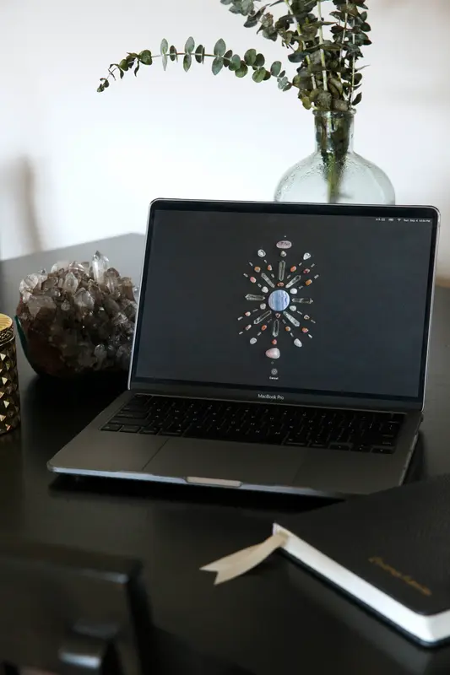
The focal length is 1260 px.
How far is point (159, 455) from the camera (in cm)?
114.0
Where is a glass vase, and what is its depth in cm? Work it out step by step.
Pixel: (335, 169)
Edges: (298, 162), (392, 185)
Size in pixels = √((392 - 298)² + (185 - 162)²) = 97 px
Actual size ≈ 11.1 cm
Depth = focal length × actual size / size in pixels = 1260 × 11.1 / 97 = 144.2 cm
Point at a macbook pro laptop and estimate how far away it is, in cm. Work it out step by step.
Pixel: (271, 348)
Edges: (51, 470), (433, 254)
Size in pixels = √((433 - 51)² + (470 - 254)²) = 439 px
Actual size ≈ 42.7 cm
Depth = focal length × actual size / size in pixels = 1260 × 42.7 / 439 = 122.6 cm
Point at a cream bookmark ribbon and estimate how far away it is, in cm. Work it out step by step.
Pixel: (245, 558)
Edges: (204, 571), (287, 537)
Size in pixels = √((287 - 204)² + (571 - 537)²) = 90 px
Actual size ≈ 7.1 cm
Depth = focal length × actual size / size in pixels = 1260 × 7.1 / 90 = 99.4 cm
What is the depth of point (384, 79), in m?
1.710
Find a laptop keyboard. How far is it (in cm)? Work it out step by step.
Pixel: (259, 424)
Edges: (105, 424), (398, 432)
Size in pixels = √((398 - 105)² + (432 - 424)²) = 293 px
Actual size ≈ 27.8 cm
Depth = focal length × actual size / size in pixels = 1260 × 27.8 / 293 = 119.5 cm
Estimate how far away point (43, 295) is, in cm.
130.2
